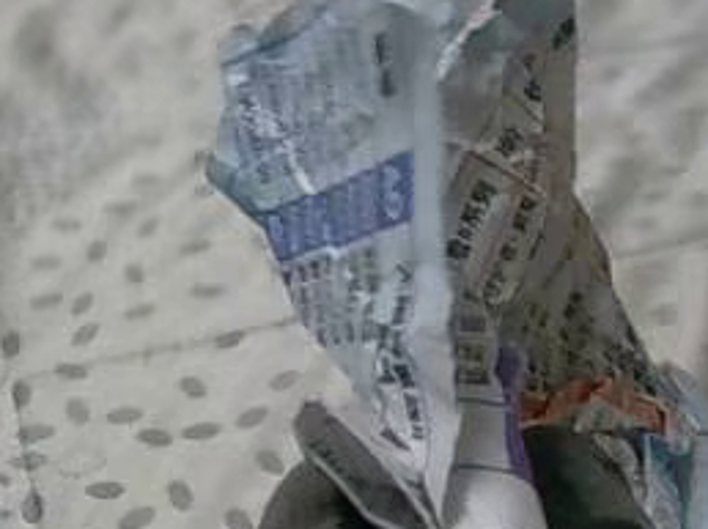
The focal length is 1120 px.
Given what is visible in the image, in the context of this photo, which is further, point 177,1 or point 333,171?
point 177,1

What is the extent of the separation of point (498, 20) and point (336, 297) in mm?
25

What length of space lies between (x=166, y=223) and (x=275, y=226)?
23.5 cm

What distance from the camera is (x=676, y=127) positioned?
1.143ft

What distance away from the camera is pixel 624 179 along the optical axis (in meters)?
0.328

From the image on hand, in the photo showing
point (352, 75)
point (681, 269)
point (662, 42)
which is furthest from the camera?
point (662, 42)

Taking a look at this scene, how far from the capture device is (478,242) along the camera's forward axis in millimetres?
82

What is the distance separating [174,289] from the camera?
292 millimetres

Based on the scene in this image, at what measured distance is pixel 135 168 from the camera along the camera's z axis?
33.7 centimetres

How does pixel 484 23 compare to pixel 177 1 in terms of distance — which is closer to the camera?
pixel 484 23

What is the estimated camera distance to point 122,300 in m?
0.289

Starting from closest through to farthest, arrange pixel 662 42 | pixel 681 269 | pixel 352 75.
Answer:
pixel 352 75
pixel 681 269
pixel 662 42

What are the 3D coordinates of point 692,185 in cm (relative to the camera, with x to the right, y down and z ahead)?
(9.8, -2.2, 32.5)

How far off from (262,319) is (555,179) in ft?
0.625

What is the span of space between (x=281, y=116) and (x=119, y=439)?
0.589 ft

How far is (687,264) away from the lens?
11.70 inches

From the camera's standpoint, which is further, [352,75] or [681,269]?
[681,269]

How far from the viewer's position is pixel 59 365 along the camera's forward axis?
27.0 centimetres

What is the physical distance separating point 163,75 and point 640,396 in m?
0.277

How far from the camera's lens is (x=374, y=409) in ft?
0.255

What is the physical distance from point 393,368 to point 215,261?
0.227 meters

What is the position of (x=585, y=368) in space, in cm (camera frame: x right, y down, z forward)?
(2.6, 1.2, 12.3)

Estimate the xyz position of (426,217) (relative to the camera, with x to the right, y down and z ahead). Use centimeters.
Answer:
(0.5, -0.3, 7.7)
